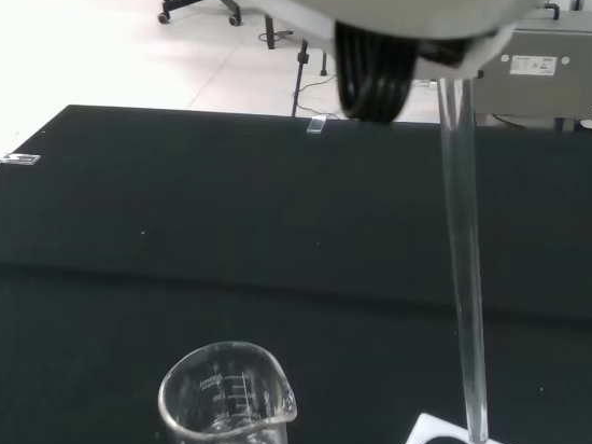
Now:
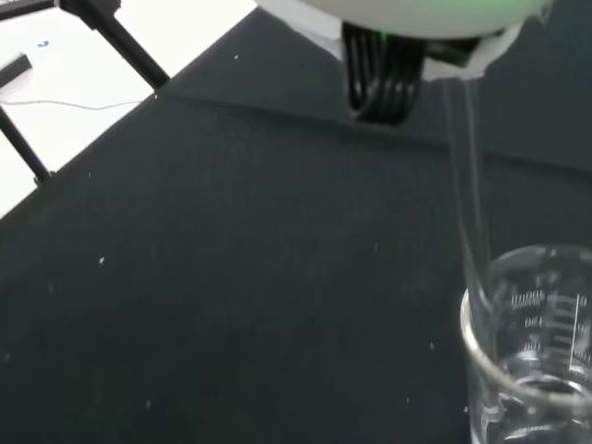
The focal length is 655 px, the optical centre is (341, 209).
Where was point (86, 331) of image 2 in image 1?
out of view
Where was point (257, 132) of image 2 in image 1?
[1, 283]
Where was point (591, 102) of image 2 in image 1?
[275, 234]
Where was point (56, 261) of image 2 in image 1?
out of view
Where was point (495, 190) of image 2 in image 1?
[207, 308]
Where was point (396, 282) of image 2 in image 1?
[131, 392]
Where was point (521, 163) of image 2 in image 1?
[226, 284]
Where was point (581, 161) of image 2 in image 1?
[268, 278]
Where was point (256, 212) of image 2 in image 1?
[5, 354]
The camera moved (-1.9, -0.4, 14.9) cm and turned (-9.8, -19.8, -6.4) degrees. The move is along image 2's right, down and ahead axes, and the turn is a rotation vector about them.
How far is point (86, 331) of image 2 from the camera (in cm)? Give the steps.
In image 1: out of view, so can't triangulate
Depth ≈ 39.1 cm
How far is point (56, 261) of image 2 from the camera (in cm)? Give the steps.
In image 1: out of view, so can't triangulate
Depth ≈ 44.1 cm
